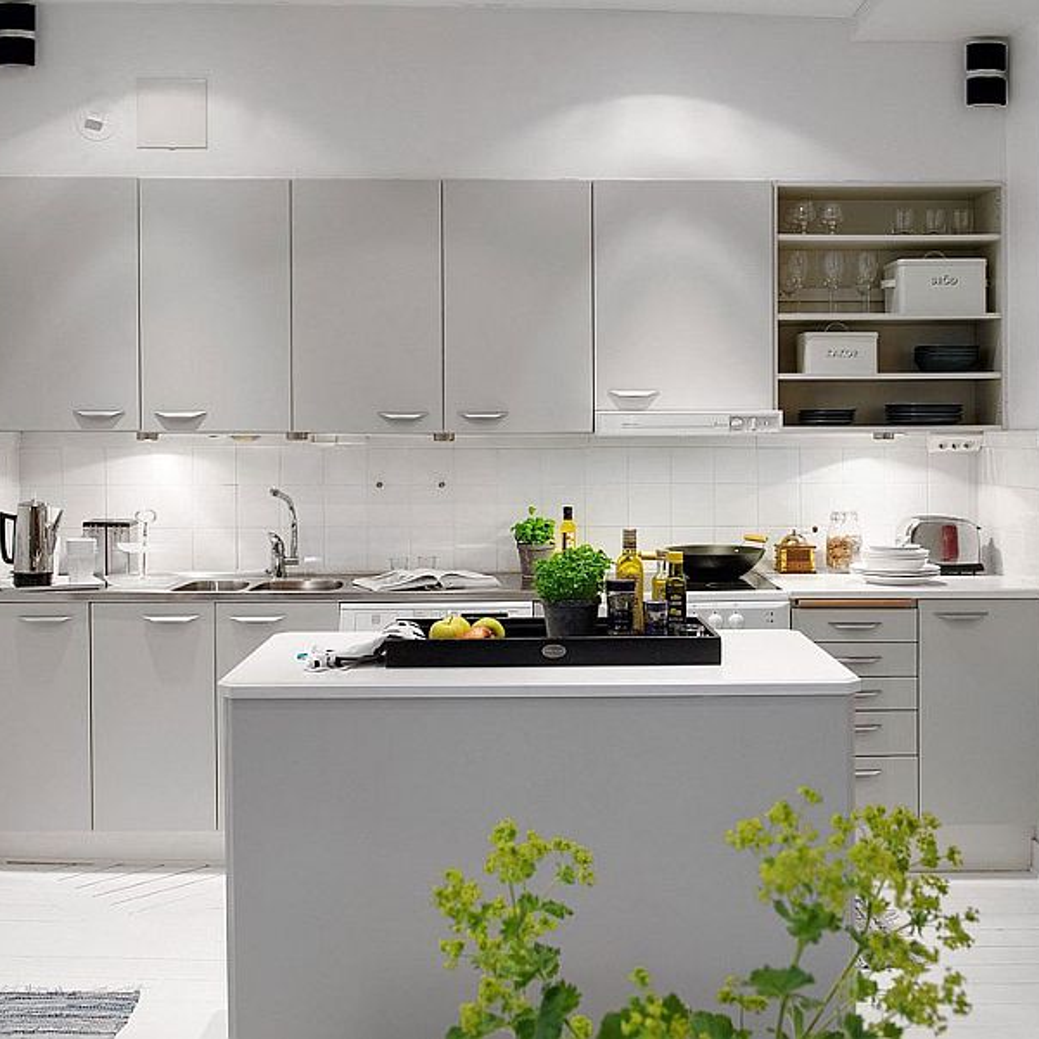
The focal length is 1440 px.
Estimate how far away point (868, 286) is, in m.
5.27
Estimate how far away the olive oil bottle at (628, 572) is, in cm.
313.7
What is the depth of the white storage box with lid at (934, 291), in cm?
509.8
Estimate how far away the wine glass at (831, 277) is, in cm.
524.2
